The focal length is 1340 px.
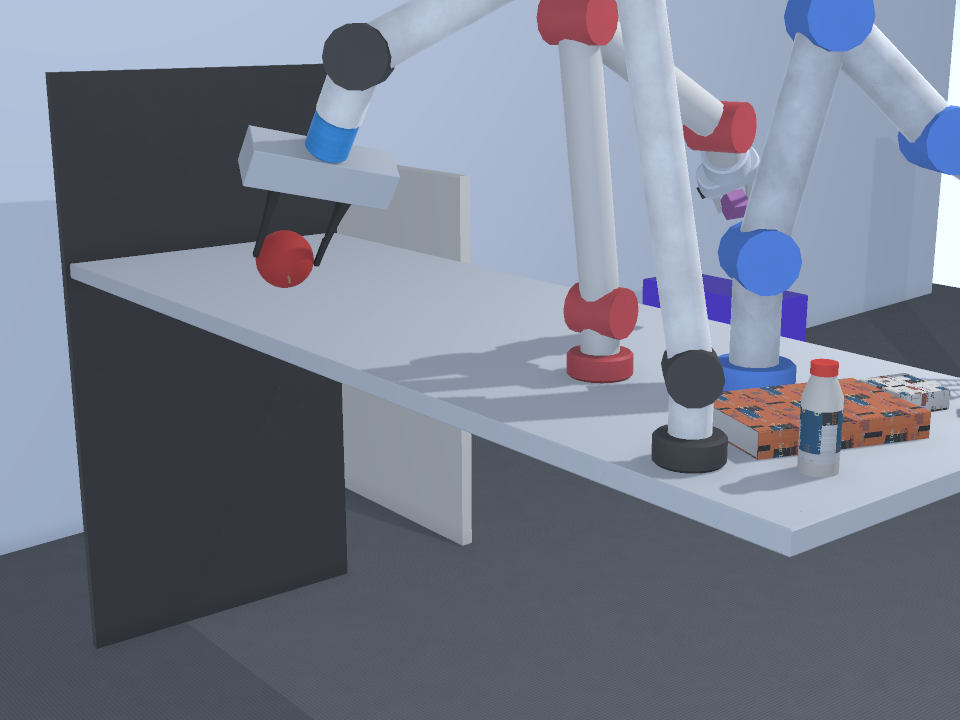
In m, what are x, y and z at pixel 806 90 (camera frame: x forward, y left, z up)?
(1.688, -0.413, 0.341)

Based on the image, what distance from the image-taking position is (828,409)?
144.2cm

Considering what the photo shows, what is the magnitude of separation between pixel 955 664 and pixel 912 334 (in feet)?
10.170

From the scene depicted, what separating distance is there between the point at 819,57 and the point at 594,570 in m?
1.887

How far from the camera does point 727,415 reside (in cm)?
157.9

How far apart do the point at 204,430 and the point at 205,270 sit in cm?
48.5

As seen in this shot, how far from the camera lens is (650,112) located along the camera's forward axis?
139.4cm

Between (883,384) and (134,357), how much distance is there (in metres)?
1.686

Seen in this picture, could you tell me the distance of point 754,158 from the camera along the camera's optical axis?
1.974m

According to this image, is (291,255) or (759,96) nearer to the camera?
(291,255)

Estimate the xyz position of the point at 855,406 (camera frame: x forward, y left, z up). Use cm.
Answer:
(160.5, -45.1, -5.6)

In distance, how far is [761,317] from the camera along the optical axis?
5.761ft

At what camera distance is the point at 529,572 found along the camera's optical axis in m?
3.317

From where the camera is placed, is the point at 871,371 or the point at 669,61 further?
the point at 871,371

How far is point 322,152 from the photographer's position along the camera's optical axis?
136.7 centimetres

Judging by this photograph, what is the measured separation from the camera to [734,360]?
5.868ft

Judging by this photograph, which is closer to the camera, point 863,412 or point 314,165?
point 314,165
